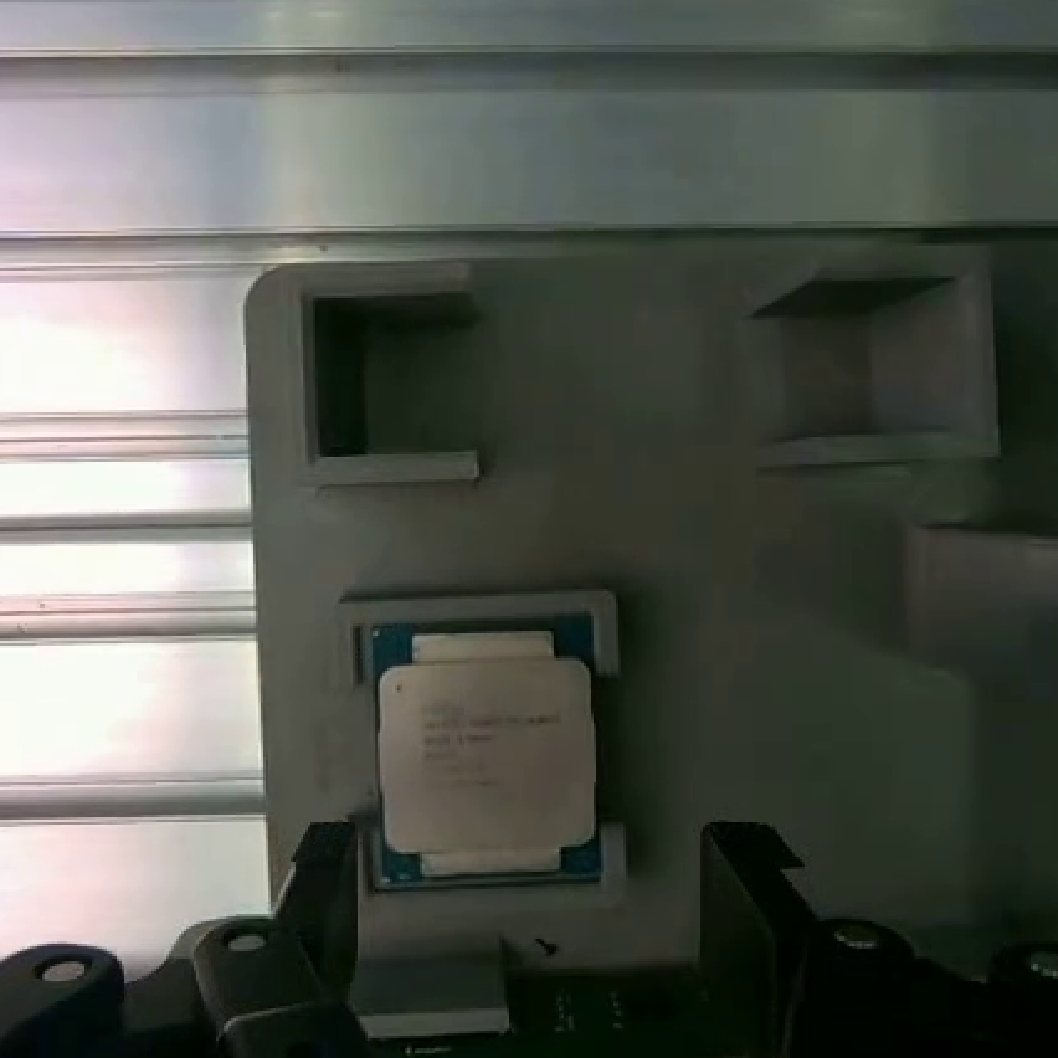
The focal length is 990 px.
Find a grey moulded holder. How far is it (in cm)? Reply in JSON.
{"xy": [868, 346], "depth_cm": 21.0}
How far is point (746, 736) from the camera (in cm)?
21.3
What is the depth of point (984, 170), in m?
0.219
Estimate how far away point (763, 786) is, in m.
0.213
